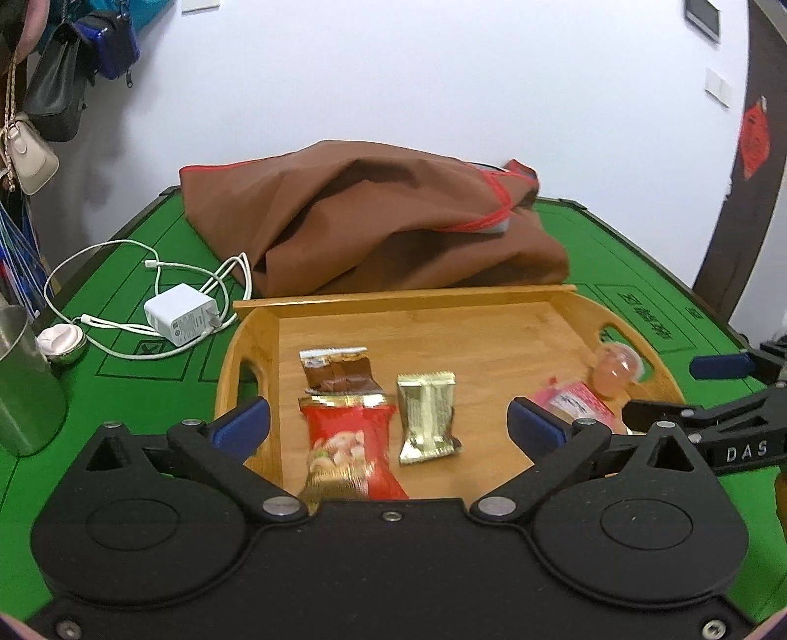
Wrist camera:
Q1. Does the gold packet at (426,418) measure wider than 2 cm across?
A1. Yes

Q2. Does the crumpled brown bag or the red packet at (352,444) sit farther from the camera?
A2. crumpled brown bag

Q3. So how far away from us is the brown packet at (338,368) in this picture, in centimetres?
A3. 27.0

Q4. Which of the gold packet at (426,418) and the white charger is the camera farther from?
A4. white charger

